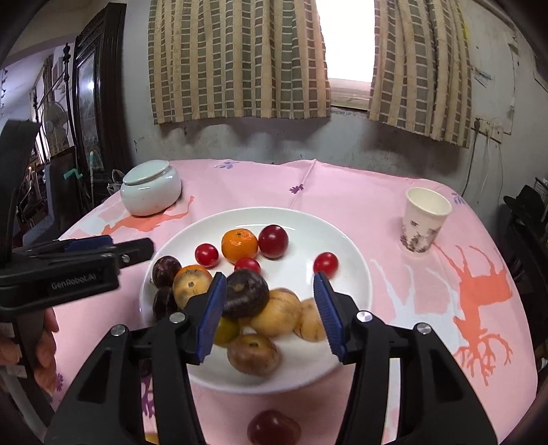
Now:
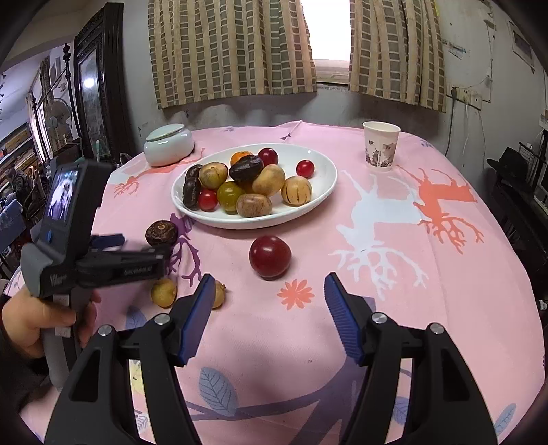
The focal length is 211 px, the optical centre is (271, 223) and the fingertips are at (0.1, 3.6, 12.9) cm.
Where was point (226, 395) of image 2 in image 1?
out of view
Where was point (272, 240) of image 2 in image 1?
[278, 424]
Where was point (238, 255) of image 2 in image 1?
[233, 415]
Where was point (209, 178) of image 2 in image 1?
[187, 304]
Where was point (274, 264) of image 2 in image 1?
out of view
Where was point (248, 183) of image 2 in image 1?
[245, 318]
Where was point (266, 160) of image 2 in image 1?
[273, 246]
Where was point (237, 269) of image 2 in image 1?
[231, 430]
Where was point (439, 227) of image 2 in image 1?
[474, 353]
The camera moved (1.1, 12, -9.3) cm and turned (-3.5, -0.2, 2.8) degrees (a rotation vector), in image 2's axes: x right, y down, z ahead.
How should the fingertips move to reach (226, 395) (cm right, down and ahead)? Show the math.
Match in image 1: out of view, so can't triangulate
Depth ≈ 11.5 cm
Right of the camera ≈ -3.3 cm
Down from the camera ≈ 12.7 cm
From the fingertips = (right, down, depth) − fingertips = (-3.3, 12.7, 11.5) − (0.1, 3.6, 12.9) = (-3.4, 9.1, -1.4) cm
Between the fingers? no
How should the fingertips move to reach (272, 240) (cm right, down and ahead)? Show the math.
Match in image 1: (278, 424)
Lens distortion: too large to triangulate
Depth ≈ 19.3 cm
Right of the camera = (x − centre x) × depth ÷ focal length = (272 − 271) × 19.3 ÷ 211 = 0.1 cm
Down from the camera = (y − centre y) × depth ÷ focal length = (240 − 223) × 19.3 ÷ 211 = 1.6 cm
From the fingertips = (right, down, depth) − fingertips = (0.1, 1.6, 19.3) − (0.1, 3.6, 12.9) = (0.0, -2.0, 6.4) cm
Between the fingers? no
